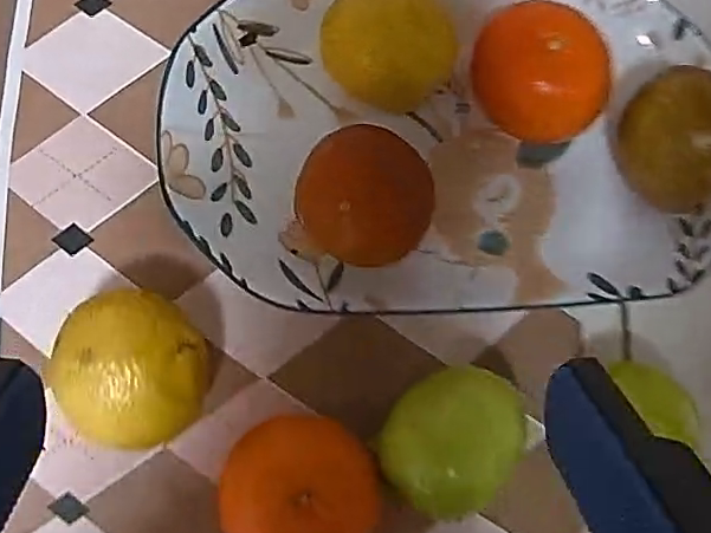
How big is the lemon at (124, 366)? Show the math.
Actual size ≈ 6.0 cm
Edge pixels: (75, 308), (179, 433)
Size in pixels = √((179 - 75)² + (433 - 308)²) = 163 px
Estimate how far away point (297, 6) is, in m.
0.331
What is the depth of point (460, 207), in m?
0.313
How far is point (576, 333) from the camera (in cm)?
30.4
